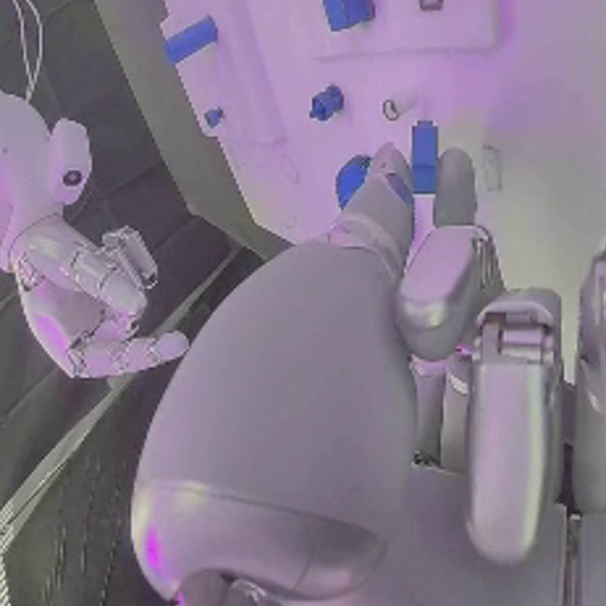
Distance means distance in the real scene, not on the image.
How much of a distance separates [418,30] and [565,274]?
11.3cm

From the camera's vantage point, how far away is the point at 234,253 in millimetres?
1515

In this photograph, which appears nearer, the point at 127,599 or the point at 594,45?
the point at 594,45

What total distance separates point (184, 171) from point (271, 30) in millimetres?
473

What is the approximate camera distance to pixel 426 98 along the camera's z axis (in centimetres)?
14.7

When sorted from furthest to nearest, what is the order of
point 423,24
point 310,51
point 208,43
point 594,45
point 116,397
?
1. point 116,397
2. point 208,43
3. point 310,51
4. point 423,24
5. point 594,45

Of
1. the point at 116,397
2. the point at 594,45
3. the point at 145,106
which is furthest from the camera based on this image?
the point at 116,397

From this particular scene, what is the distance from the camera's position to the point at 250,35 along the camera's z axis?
0.219 meters

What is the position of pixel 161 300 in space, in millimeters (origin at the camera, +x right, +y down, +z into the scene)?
(-558, -1, 1374)

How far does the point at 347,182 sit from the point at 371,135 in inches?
1.22

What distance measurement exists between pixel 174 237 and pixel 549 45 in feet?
4.687

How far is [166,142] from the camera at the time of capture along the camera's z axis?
628mm

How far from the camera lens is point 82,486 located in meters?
0.990

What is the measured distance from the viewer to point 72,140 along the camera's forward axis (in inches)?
10.33

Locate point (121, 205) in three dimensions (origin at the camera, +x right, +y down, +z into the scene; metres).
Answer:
(-0.645, -0.255, 1.178)

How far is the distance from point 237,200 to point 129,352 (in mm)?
239

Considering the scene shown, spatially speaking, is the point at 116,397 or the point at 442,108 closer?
the point at 442,108

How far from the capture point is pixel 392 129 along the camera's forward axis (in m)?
0.176

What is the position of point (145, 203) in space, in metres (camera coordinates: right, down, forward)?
(-0.580, -0.274, 1.236)

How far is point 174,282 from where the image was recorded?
1.407 metres

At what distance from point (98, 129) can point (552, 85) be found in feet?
4.213

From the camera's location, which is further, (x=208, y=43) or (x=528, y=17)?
(x=208, y=43)

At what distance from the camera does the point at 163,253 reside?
1360 mm
